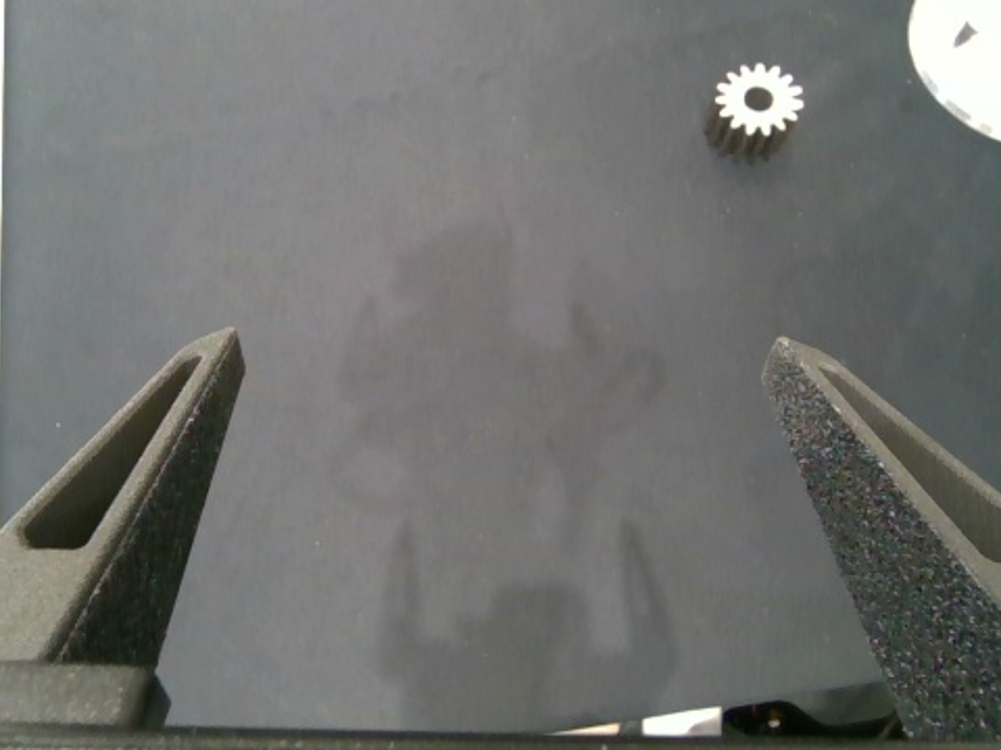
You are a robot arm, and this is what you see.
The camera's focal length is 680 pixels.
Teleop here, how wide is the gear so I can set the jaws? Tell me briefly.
Close to 1.6 in.
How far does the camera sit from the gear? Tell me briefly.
It's 14.0 in away.
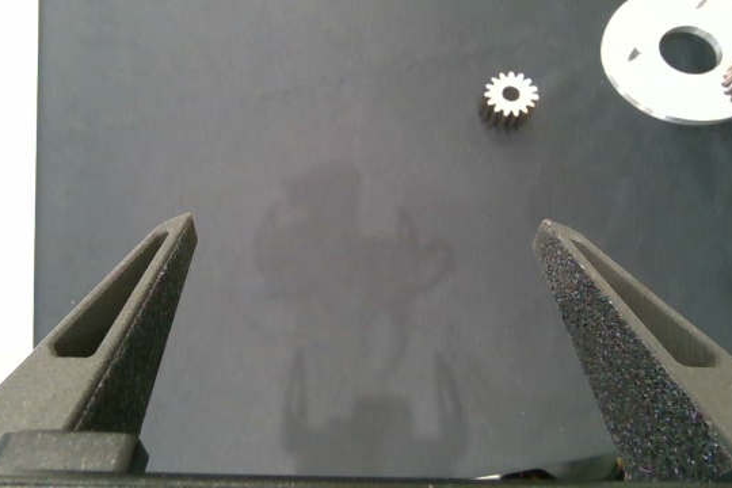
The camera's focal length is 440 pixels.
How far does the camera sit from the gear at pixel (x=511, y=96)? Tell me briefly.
It's 14.7 in away.
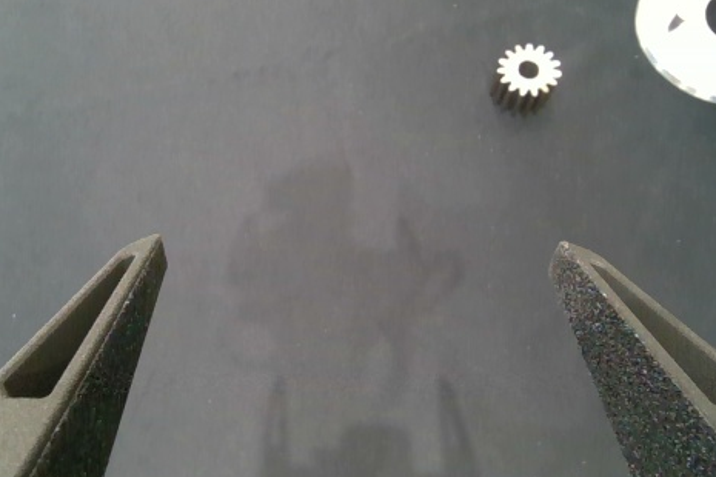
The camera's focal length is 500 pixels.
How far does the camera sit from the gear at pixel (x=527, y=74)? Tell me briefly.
It's 14.1 in away.
